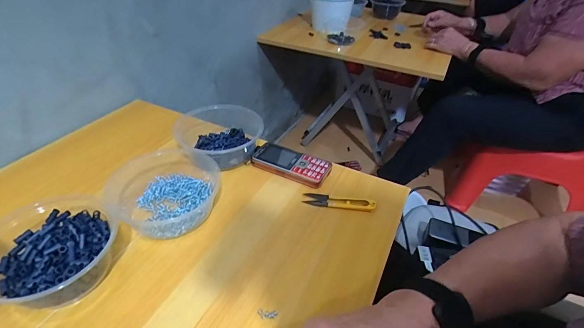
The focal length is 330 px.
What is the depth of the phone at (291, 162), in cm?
54.1
